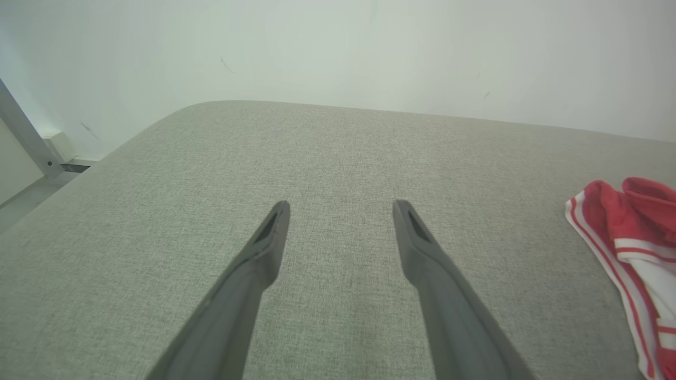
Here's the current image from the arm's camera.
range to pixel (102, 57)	58 centimeters.
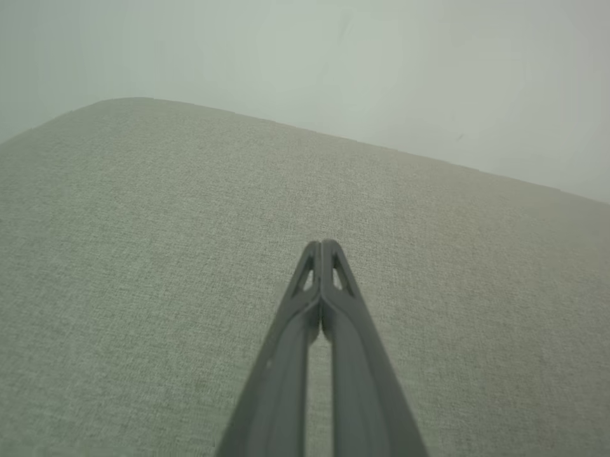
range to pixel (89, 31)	58 centimeters.
